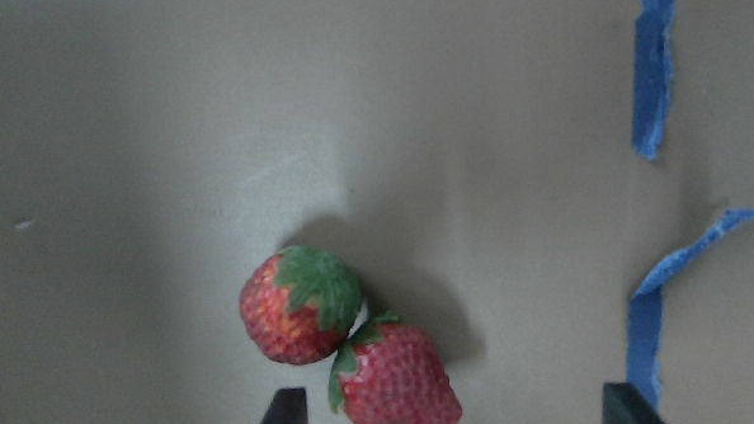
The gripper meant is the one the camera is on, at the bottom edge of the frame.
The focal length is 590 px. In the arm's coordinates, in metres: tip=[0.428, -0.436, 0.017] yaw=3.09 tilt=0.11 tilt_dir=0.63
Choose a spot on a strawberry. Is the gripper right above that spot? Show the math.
Strawberry: pixel (300, 301)
Going straight down, the gripper lands at: (452, 408)
Error right in the picture ~ -0.039 m
Error up in the picture ~ 0.033 m
Picture right, in the arm's axes = (cos(yaw), sin(yaw)) = (cos(3.09), sin(3.09)) = (-0.999, 0.052)
Picture up, in the arm's axes = (-sin(yaw), cos(yaw)) = (-0.052, -0.999)
Move = error right * picture right + error up * picture up = -0.039 * (-0.999, 0.052) + 0.033 * (-0.052, -0.999) = (0.037, -0.035) m
New position = tip + move = (0.428, -0.436) + (0.037, -0.035) = (0.465, -0.471) m
Length of the move = sqrt(0.037**2 + (-0.035)**2) = 0.051 m
Lined up (within 0.02 m)? 0.051 >= 0.02, so no
